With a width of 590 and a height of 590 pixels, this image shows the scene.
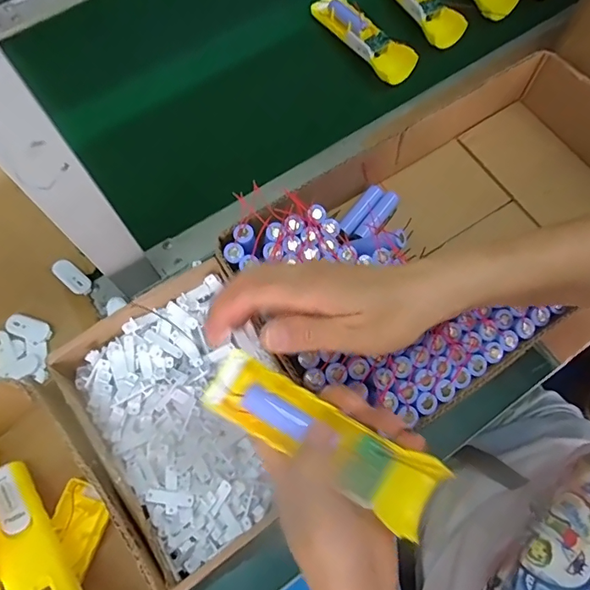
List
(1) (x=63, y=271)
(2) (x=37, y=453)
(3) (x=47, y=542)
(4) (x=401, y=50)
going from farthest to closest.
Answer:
(4) (x=401, y=50), (1) (x=63, y=271), (2) (x=37, y=453), (3) (x=47, y=542)

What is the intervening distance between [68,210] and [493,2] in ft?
1.901

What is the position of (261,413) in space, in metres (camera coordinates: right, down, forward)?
(-0.021, 0.075, 0.298)

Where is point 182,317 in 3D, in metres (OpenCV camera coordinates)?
(-0.100, 0.021, 0.422)

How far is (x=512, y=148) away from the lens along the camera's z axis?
1.738 ft

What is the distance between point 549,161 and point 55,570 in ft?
2.011

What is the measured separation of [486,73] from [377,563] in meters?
0.567

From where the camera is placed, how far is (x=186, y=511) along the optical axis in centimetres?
36.8

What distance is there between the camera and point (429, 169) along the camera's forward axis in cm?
54.7

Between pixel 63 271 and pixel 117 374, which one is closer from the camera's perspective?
pixel 117 374

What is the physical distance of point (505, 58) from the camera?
59.1 centimetres

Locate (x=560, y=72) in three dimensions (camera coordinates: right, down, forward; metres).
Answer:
(0.280, -0.234, 0.491)

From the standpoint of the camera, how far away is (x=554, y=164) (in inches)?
20.75

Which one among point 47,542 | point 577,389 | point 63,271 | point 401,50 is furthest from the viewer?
point 577,389

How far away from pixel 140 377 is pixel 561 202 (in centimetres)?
46.8

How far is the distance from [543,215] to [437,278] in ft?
0.915

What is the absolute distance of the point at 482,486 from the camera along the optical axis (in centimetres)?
46.2

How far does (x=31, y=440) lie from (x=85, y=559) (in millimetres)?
120

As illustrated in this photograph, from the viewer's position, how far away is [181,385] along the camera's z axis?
41.3 cm

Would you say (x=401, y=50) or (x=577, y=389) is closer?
(x=401, y=50)

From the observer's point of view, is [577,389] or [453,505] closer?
[453,505]

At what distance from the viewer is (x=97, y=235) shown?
1.275 feet

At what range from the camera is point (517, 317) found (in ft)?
1.327
